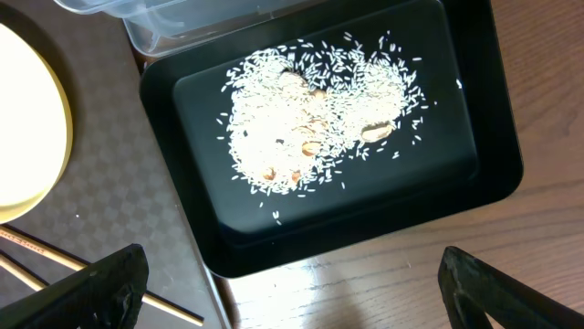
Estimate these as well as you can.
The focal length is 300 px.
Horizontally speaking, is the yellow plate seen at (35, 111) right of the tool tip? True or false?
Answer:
false
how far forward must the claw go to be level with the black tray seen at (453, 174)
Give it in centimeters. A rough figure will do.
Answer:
The black tray seen at (453, 174) is 17 cm ahead.
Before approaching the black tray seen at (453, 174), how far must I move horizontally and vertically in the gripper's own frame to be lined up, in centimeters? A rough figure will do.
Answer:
The in-plane displacement from the gripper axis to the black tray seen at (453, 174) amounts to 15 cm to the right and 5 cm down.
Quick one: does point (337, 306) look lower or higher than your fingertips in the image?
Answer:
Point (337, 306) is lower in the image.
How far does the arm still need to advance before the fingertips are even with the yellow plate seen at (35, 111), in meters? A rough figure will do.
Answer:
Approx. 0.19 m.
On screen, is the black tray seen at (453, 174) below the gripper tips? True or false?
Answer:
False.
